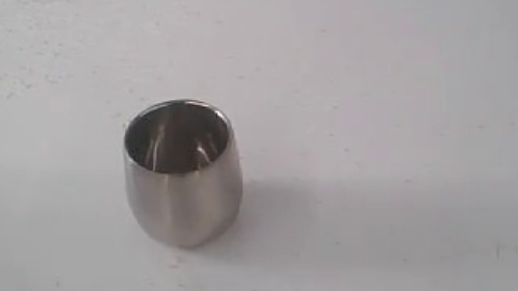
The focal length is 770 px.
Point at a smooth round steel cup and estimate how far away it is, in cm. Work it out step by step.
Position in the image: (180, 152)
Edge pixels: (171, 102), (193, 246)
Size in the image = sqrt((193 - 171)**2 + (246 - 102)**2) = 146 px
Actual size ~ 9.3 cm
Depth = focal length * actual size / size in the image = 770 * 9.3 / 146 = 49.0 cm
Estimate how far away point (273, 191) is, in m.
0.53
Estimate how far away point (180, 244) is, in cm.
49.4
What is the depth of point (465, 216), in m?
0.50
